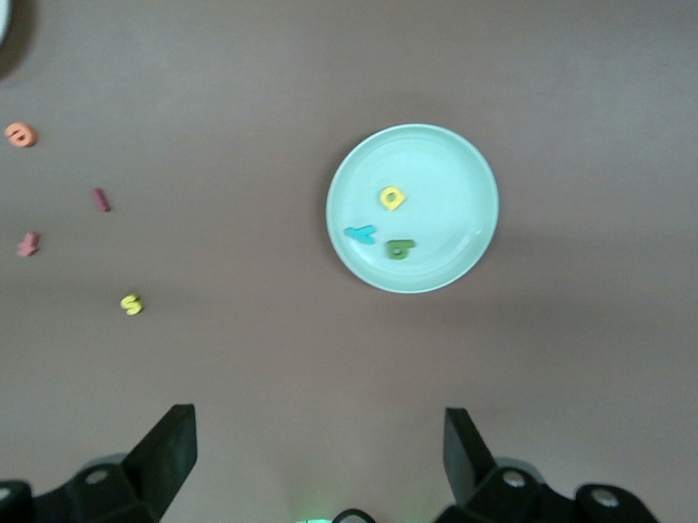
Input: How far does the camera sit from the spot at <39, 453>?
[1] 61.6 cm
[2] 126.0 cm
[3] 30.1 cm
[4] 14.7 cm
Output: 1
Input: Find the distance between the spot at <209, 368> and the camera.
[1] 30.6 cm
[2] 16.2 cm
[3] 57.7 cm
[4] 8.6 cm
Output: 3
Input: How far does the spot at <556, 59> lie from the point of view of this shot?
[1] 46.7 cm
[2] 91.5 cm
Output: 1
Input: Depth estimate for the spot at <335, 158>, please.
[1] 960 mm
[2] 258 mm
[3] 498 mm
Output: 3
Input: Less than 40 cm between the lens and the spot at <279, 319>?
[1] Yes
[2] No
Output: 2
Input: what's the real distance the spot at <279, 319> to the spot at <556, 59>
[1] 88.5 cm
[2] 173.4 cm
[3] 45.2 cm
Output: 3
